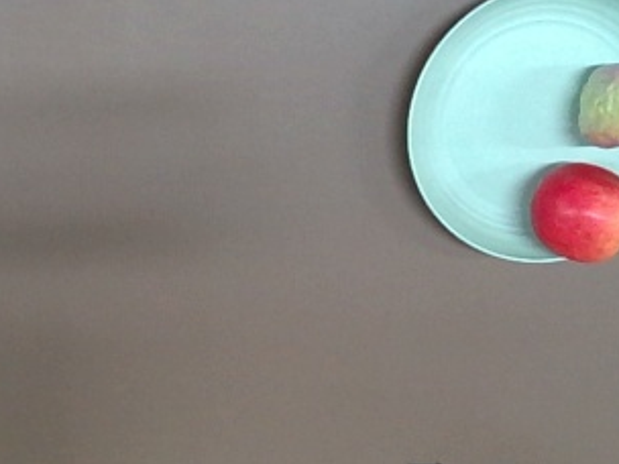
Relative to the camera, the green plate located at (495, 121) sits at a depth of 652 millimetres.
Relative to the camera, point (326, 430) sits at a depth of 732 millimetres.
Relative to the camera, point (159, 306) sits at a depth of 685 millimetres.
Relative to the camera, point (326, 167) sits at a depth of 657 millimetres.
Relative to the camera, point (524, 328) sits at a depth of 713 millimetres.
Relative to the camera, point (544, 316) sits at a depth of 711 millimetres.
